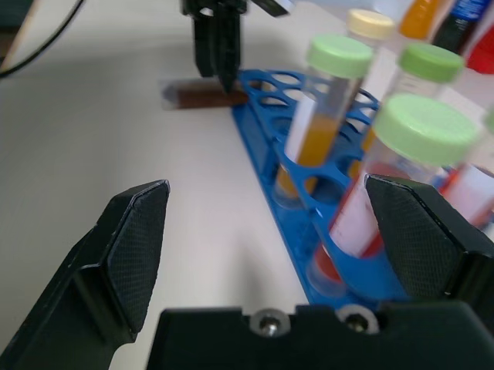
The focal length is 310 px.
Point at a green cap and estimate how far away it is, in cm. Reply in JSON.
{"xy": [342, 57], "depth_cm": 14.9}
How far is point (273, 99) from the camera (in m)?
0.260
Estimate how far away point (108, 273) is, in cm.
6.1
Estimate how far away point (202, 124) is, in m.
0.282
